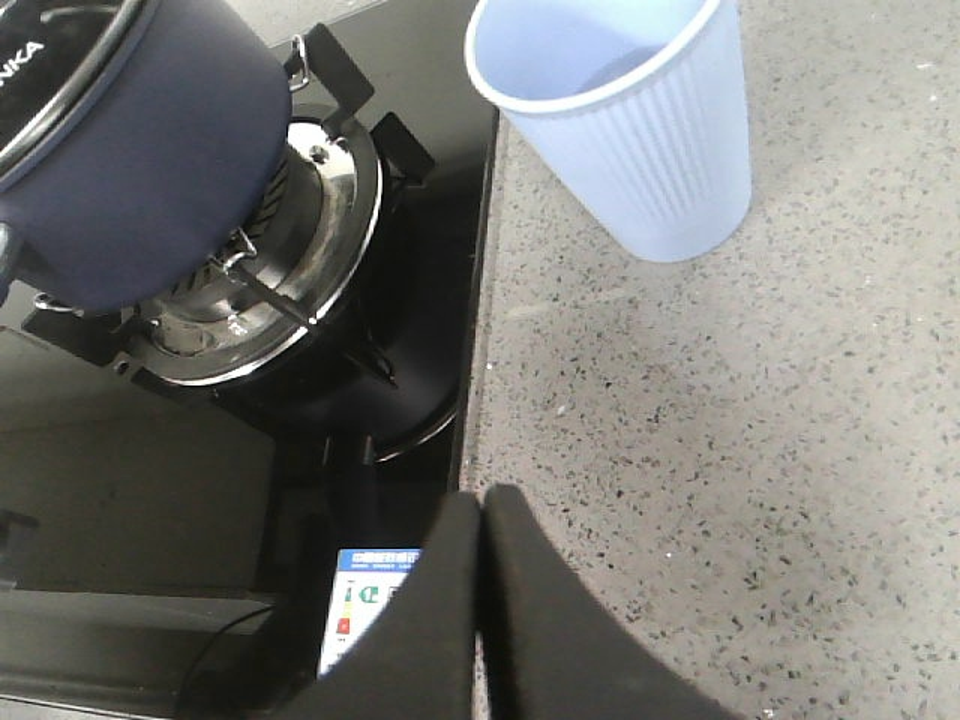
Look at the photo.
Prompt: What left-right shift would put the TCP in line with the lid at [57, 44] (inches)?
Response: 6.0 in left, approximately.

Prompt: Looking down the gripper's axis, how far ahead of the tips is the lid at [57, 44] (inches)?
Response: 7.5 in more.

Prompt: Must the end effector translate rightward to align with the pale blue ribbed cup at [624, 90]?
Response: Yes

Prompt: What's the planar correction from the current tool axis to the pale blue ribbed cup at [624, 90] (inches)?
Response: It's 1.5 in right and 2.6 in up in the gripper's frame.

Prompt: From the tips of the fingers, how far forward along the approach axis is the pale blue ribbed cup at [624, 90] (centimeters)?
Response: Around 11.4 cm to go.

